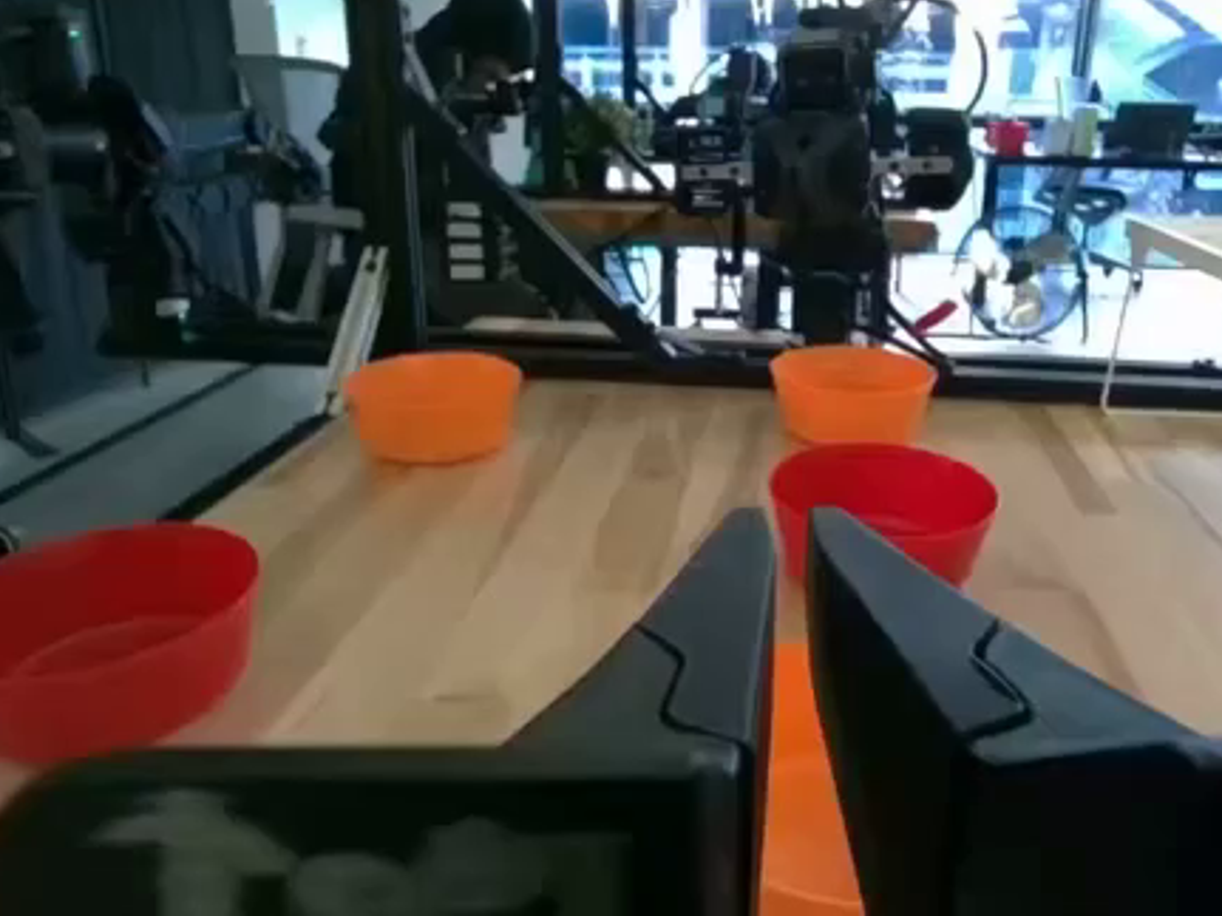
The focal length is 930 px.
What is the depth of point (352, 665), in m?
0.40
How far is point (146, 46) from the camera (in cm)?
302.8
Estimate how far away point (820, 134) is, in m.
0.57
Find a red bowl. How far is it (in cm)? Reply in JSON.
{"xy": [77, 648], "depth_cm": 39.8}
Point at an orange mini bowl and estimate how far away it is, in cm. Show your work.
Position in the image: (455, 423)
Edge pixels: (350, 408), (514, 408)
Apparent size = 514 - 350 = 164 px
Real size ~ 10.6 cm
Distance from the camera = focal length * real size / apparent size = 930 * 10.6 / 164 = 60.1 cm
